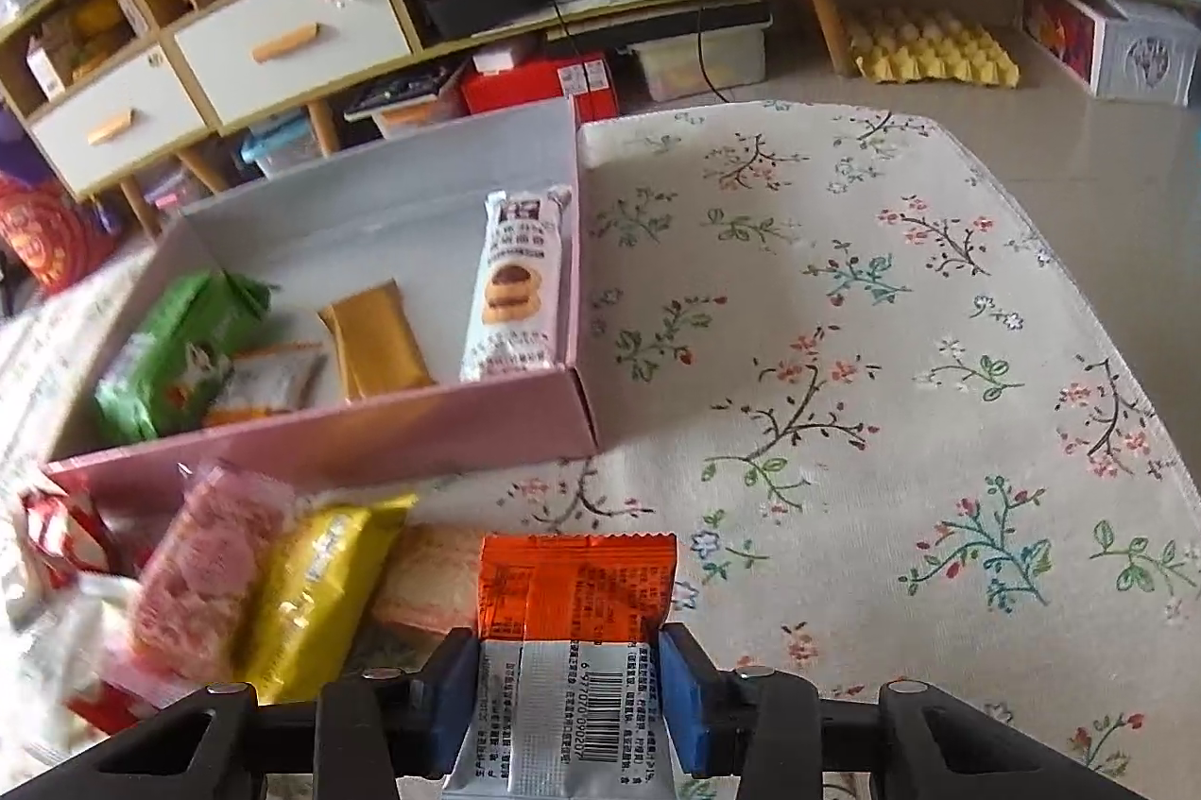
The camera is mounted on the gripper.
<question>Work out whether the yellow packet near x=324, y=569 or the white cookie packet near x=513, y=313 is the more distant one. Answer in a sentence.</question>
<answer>Between the yellow packet near x=324, y=569 and the white cookie packet near x=513, y=313, the object deeper in the scene is the white cookie packet.</answer>
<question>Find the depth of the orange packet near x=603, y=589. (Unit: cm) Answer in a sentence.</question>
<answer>The orange packet near x=603, y=589 lies at roughly 12.7 cm from the camera.</answer>
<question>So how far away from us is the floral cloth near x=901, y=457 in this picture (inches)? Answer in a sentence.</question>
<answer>The floral cloth near x=901, y=457 has a depth from the camera of 8.4 in.</answer>
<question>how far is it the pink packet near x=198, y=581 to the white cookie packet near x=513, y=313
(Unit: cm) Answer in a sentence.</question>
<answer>A string stretched from the pink packet near x=198, y=581 to the white cookie packet near x=513, y=313 would measure 14.6 cm.</answer>
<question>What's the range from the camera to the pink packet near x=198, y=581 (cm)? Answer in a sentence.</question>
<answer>Measured from the camera, the pink packet near x=198, y=581 is 20.4 cm away.</answer>
